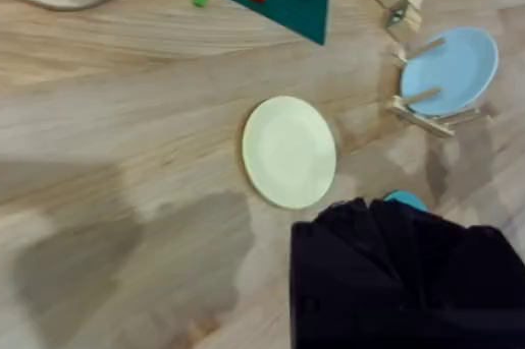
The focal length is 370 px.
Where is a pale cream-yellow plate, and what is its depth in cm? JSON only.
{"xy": [289, 144], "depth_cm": 38.4}
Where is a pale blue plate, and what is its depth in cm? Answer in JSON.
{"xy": [456, 67], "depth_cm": 44.4}
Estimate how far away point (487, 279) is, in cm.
13.6
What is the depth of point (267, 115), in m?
0.37
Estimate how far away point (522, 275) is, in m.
0.14
